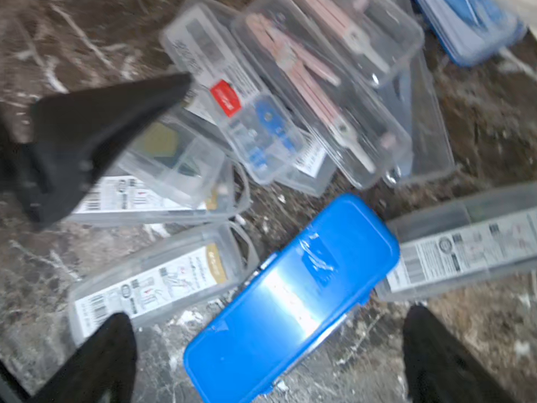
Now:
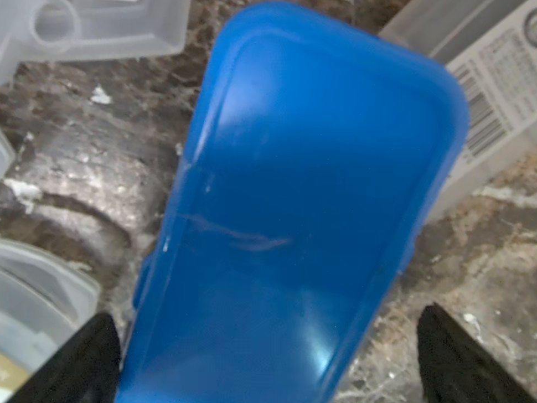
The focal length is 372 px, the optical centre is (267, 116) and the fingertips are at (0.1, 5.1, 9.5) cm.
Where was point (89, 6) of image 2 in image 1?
[300, 173]
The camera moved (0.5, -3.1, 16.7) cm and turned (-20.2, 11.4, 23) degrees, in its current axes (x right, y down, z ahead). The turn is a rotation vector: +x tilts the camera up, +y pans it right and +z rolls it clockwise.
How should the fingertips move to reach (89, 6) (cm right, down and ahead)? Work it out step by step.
Same point in image 1: (300, 173)
Lens distortion: small
Corrected for the turn = (300, 173) rotated by (20.2, -11.4, -23) degrees = (220, 41)
Shift in x = 220 − 89 = 131 px
Pixels from centre = 220 − 267 = -47 px
Depth = (focal length × move right − pixels from centre × move ahead) / shift = (372 × 0.5 − (-47) × 16.7) / 131 = (186 − (-784.9)) / 131 = 970.9 / 131 = 7.4 cm
Right of the camera ≈ -3.6 cm
Down from the camera ≈ -2.0 cm
From the fingertips = (right, down, depth) − fingertips = (-3.6, -2.0, 7.4) − (0.1, 5.1, 9.5) = (-3.7, -7.1, -2.1) cm
Between the fingers? no
